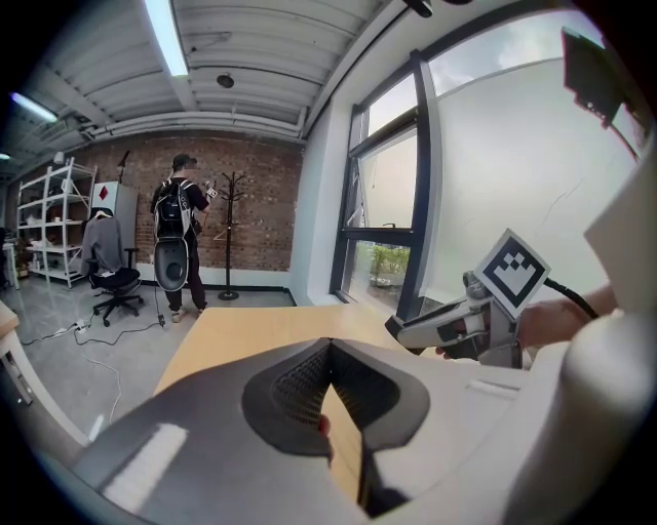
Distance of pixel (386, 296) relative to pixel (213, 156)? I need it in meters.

Just about 3.00 m.

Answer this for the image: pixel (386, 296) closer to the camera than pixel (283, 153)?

Yes.

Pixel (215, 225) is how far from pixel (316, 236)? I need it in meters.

I'd say 1.72 m.

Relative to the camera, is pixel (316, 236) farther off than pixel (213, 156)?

No.

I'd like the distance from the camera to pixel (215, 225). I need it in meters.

It's about 2.03 m away.

